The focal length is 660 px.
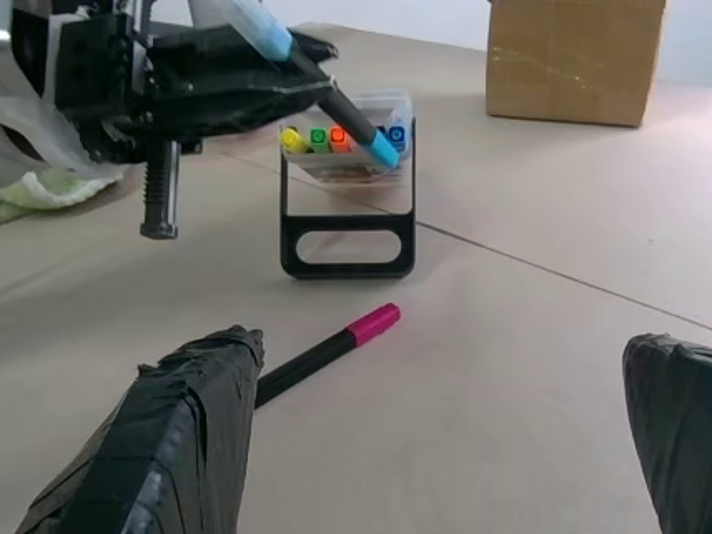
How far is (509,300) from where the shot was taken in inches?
13.33

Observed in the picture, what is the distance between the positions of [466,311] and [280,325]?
95 millimetres

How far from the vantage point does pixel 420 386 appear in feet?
0.95

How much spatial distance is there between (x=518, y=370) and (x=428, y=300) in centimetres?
6.9

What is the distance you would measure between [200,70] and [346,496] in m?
0.17

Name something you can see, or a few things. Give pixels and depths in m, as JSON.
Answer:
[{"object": "blue-ended pen", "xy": [303, 64], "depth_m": 0.264}, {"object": "table", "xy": [578, 285], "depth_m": 0.345}]

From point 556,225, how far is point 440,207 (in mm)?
76

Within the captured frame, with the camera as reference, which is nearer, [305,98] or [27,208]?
[305,98]

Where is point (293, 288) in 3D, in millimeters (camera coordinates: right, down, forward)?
(-34, 12, 364)

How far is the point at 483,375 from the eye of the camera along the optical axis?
29.2 cm

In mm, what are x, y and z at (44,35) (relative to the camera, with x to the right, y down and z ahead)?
(-114, -85, 246)

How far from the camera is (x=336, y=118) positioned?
0.30m

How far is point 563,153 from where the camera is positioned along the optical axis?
0.49 m

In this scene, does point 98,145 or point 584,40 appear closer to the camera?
point 98,145

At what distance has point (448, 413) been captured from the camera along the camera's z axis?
0.27 metres

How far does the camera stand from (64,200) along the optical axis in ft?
1.49

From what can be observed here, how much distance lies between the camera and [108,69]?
0.25m

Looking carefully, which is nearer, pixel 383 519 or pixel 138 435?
pixel 138 435
